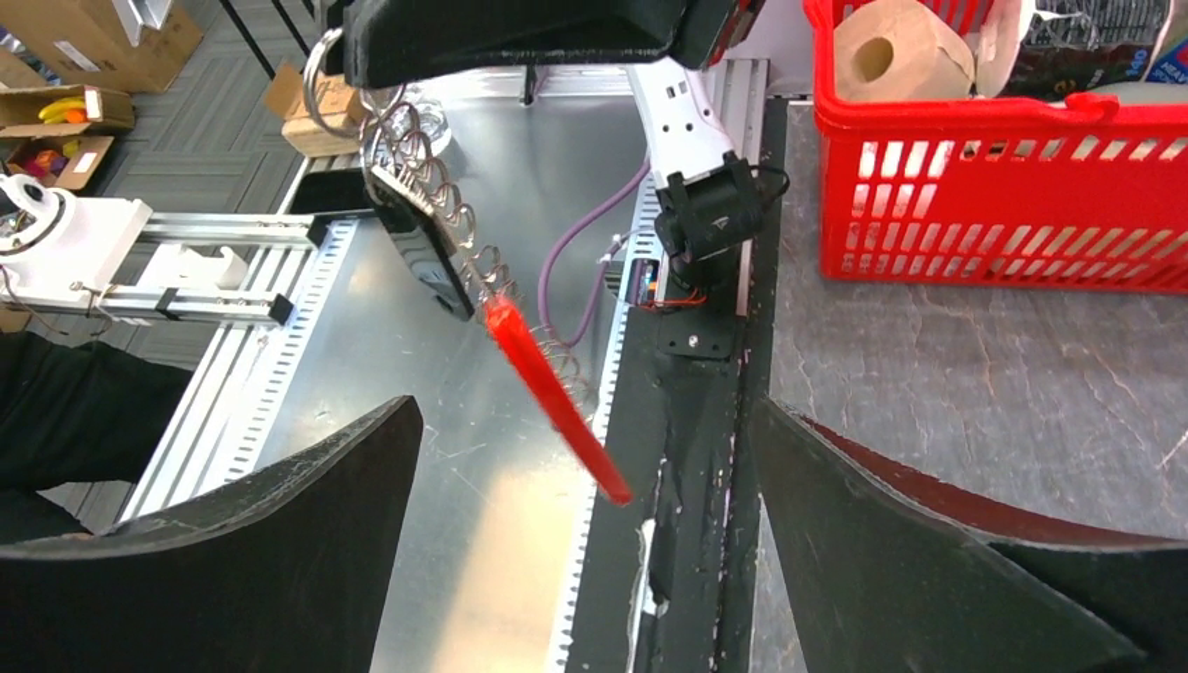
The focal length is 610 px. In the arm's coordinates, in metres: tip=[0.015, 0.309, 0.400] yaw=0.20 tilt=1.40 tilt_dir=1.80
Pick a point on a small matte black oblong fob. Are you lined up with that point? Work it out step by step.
Small matte black oblong fob: at (423, 258)
Spot straight below the gripper: (670, 594)
Error right in the image ≈ -0.029 m
Error up in the image ≈ 0.023 m
Image right, in the arm's axes = (cos(yaw), sin(yaw)) = (cos(0.20), sin(0.20)) = (0.980, 0.199)
Image up, in the arm's axes = (-sin(yaw), cos(yaw)) = (-0.199, 0.980)
Move = error right × image right + error up × image up = -0.029 × (0.980, 0.199) + 0.023 × (-0.199, 0.980) = (-0.033, 0.017) m
Target = tip + move = (0.015, 0.309) + (-0.033, 0.017) = (-0.018, 0.326) m
Distance to move = √((-0.033)² + 0.017²) = 0.037 m
Lined up (within 0.02 m)? 0.037 ≥ 0.02, so no
